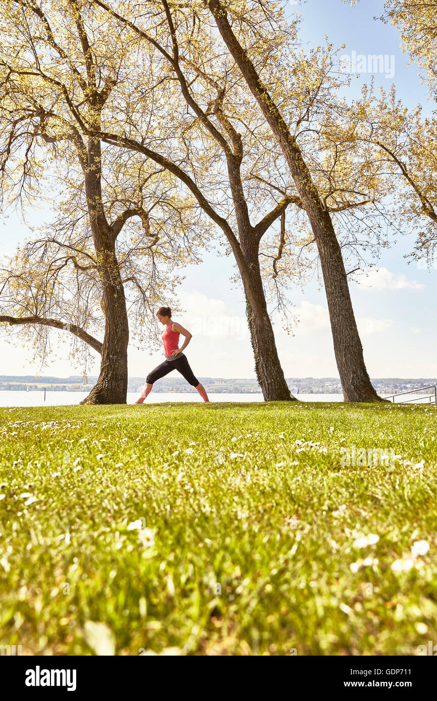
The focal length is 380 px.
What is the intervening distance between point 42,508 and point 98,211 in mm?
14070

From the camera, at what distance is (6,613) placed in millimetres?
1254

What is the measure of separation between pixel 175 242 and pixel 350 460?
51.0 feet

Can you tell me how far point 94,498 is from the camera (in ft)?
8.38

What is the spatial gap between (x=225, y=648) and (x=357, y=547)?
0.80 m

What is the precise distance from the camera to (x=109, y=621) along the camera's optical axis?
4.00 ft

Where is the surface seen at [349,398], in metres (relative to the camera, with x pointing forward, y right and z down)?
(12.19, 4.21, 1.53)

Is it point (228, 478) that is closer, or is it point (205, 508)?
point (205, 508)

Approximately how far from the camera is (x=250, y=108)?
15047 millimetres

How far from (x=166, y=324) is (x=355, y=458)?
9231 millimetres

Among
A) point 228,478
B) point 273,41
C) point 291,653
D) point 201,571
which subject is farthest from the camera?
point 273,41

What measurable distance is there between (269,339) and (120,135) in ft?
28.3

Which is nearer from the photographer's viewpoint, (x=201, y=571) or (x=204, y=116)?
(x=201, y=571)

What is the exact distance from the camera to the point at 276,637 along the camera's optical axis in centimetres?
114

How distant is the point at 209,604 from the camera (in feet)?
4.19

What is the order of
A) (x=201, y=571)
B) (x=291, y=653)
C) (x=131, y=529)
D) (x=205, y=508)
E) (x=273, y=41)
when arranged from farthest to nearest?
(x=273, y=41), (x=205, y=508), (x=131, y=529), (x=201, y=571), (x=291, y=653)

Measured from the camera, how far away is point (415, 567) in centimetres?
150

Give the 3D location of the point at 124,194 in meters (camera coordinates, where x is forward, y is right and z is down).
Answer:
(15.15, -3.74, -6.21)

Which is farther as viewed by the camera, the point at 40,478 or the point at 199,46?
the point at 199,46

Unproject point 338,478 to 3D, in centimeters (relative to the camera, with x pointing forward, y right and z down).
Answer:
(285, 90, 96)

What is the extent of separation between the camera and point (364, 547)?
66.8 inches

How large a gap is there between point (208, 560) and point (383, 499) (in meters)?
1.34

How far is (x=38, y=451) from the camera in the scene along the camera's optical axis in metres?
4.32
